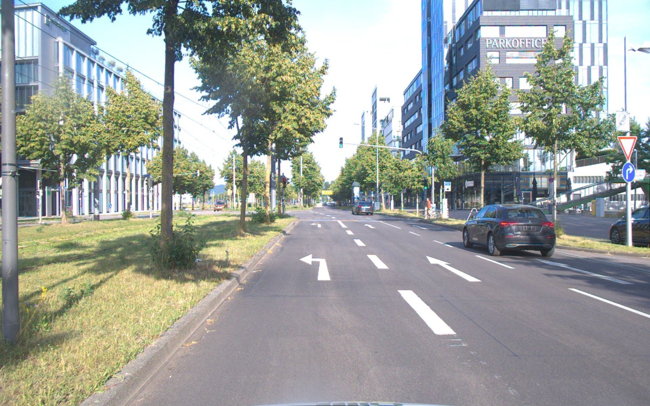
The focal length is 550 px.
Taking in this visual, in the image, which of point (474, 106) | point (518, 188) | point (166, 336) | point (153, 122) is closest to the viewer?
point (166, 336)

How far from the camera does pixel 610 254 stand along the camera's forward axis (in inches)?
638

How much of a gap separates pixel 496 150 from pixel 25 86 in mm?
71105

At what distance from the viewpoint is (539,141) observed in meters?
21.1

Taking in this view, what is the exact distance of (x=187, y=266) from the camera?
10277 millimetres

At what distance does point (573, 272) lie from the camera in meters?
12.1

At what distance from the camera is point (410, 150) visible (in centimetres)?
4413

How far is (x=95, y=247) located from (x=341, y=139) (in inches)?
1142

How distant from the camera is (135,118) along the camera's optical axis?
38005 mm

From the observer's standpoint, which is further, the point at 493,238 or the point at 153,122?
the point at 153,122

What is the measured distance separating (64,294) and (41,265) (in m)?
5.41

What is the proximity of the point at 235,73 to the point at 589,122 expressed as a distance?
44.3ft

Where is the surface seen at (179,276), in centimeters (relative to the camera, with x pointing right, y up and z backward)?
(-257, -126, -933)

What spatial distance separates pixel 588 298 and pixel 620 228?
1262cm

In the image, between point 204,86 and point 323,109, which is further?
point 323,109

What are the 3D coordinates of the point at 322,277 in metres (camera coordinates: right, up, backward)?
(-0.15, -1.48, -10.87)

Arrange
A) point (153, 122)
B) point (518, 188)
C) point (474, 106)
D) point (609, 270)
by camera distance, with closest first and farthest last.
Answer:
1. point (609, 270)
2. point (474, 106)
3. point (153, 122)
4. point (518, 188)

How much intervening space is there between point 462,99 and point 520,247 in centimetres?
1651

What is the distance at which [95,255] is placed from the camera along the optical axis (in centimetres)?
1436

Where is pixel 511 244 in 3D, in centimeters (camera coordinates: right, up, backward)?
(489, -115, -1472)

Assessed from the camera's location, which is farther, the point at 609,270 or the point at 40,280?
the point at 609,270

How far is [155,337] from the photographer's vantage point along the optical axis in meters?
5.30

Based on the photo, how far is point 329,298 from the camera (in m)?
8.47
